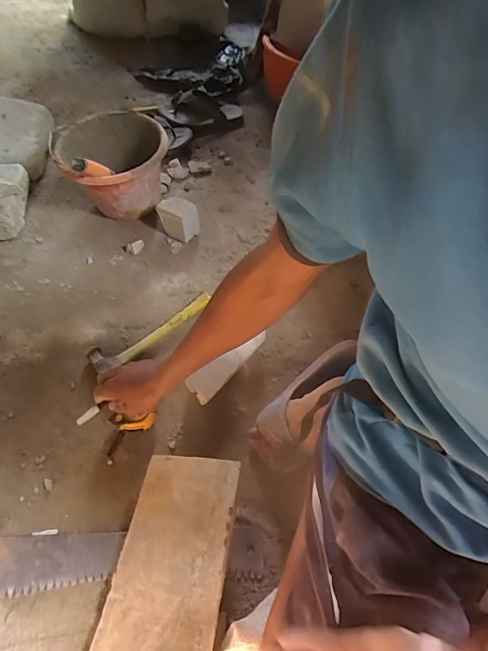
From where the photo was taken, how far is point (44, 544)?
55.7 centimetres

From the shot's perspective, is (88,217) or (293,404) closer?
(293,404)

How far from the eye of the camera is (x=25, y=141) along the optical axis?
1.050 metres

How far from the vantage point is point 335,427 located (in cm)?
41.6

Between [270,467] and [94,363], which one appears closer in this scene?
[270,467]

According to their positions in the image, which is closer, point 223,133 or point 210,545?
point 210,545

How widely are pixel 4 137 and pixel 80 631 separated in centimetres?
113.3

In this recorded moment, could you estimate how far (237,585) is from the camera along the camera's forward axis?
0.547 metres

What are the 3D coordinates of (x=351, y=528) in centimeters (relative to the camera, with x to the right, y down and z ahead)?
(10.4, 19.6, 36.9)

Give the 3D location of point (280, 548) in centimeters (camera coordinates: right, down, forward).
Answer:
(5.5, 33.7, 57.9)

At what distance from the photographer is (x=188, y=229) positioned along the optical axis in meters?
0.928

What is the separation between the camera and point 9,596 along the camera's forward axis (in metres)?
0.520

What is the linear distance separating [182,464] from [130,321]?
1.113ft

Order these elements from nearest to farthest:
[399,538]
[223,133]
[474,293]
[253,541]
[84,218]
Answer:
[474,293] → [399,538] → [253,541] → [84,218] → [223,133]

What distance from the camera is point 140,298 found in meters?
0.838

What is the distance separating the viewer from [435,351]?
0.665 feet

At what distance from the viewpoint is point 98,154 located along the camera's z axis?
1026 millimetres

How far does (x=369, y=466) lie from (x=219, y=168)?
38.60 inches

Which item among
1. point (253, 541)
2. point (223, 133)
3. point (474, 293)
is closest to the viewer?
point (474, 293)

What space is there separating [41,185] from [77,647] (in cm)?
104.5

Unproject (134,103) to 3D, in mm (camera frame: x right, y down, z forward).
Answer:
(-399, -809, 1397)

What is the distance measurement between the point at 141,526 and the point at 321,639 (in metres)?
0.312

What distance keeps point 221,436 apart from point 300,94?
574 mm
